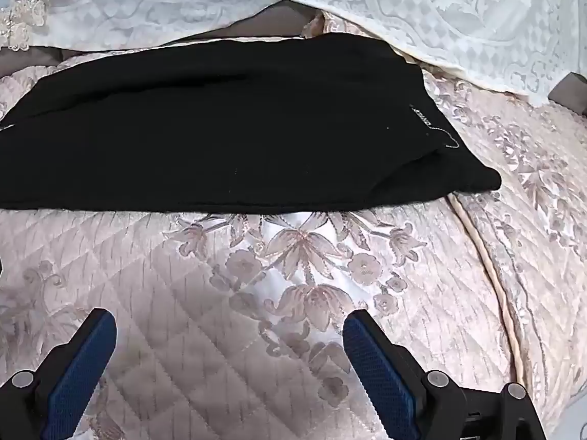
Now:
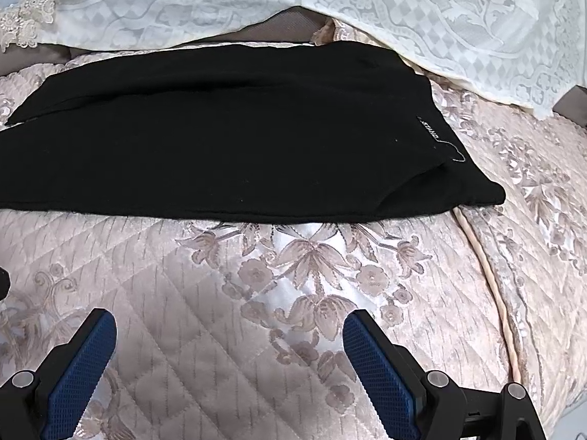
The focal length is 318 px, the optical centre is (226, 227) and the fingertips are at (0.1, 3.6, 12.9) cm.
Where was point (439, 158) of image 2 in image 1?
[432, 145]
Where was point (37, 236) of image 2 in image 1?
[27, 234]
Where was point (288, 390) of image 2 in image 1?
[279, 383]
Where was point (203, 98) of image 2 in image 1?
[192, 93]
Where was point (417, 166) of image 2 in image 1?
[409, 153]
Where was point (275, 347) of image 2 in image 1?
[265, 339]
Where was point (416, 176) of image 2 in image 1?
[409, 163]
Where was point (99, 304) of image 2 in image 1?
[90, 301]
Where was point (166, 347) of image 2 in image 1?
[154, 340]
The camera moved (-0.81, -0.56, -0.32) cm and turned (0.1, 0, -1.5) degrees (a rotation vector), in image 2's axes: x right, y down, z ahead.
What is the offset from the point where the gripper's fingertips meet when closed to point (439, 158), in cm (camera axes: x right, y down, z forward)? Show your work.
Same point in image 1: (432, 145)
Lens distortion: too large to triangulate
Depth by eye ~ 24.3 cm
Right of the camera ~ 20.0 cm
Down from the camera ~ -6.5 cm
From the fingertips = (right, down, depth) - fingertips = (20.0, -6.5, 24.3) - (0.1, 3.6, 12.9) = (19.9, -10.1, 11.4) cm
Would the fingertips close on that exact spot? no
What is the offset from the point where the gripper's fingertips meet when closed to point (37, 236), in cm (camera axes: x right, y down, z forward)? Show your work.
Same point in image 1: (27, 234)
Lens distortion: too large to triangulate
Depth by eye ~ 22.9 cm
Right of the camera ~ -15.7 cm
Down from the camera ~ 0.7 cm
From the fingertips = (right, down, depth) - fingertips = (-15.7, 0.7, 22.9) - (0.1, 3.6, 12.9) = (-15.8, -2.9, 10.0) cm
Would the fingertips close on that exact spot? no
